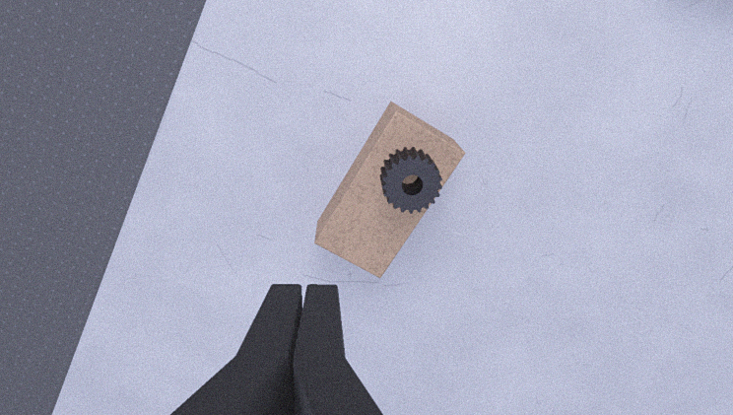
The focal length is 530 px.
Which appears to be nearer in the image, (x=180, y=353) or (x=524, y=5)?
(x=524, y=5)

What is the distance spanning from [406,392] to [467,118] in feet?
0.613

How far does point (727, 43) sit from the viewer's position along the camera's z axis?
288 mm

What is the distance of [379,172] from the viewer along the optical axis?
269 mm

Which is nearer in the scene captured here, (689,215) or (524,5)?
(524,5)

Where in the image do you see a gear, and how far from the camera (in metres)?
[413, 190], 0.260 metres

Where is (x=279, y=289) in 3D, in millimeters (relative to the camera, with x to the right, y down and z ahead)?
(-18, 16, 106)

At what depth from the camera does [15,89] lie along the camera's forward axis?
1.123 m

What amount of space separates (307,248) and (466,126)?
0.383 feet

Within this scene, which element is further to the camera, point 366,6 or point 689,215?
point 689,215

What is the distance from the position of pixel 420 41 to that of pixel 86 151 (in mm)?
1109

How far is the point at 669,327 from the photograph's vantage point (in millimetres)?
347

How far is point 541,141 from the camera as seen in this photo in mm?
302

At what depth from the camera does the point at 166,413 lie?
356 mm

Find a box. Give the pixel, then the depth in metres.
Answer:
[363,202], 0.274 metres

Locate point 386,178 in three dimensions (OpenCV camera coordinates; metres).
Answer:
(0.009, -0.013, 0.250)

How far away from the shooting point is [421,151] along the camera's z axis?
0.858 feet

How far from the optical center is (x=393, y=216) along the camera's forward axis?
0.277 metres

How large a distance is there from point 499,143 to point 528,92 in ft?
0.102
